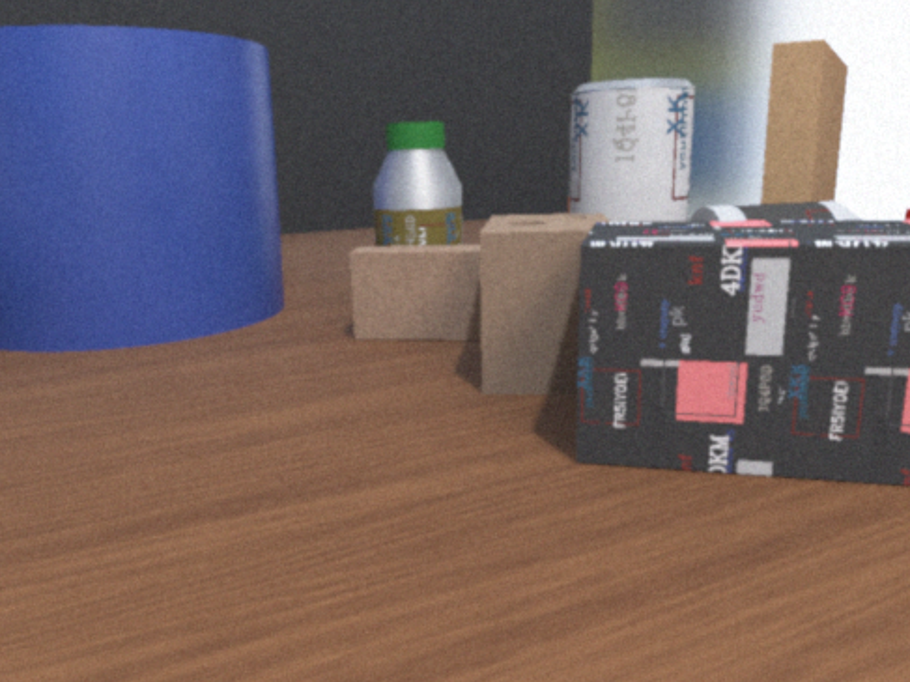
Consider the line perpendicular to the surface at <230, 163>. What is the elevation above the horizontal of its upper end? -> 1°
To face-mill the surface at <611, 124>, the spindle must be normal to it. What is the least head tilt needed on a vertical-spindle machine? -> 90°
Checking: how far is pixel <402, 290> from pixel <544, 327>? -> 10.8 cm
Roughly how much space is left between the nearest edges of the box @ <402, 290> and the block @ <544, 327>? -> 1.5 cm
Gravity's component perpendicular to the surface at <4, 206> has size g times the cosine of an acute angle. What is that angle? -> 89°
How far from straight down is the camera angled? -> 76°
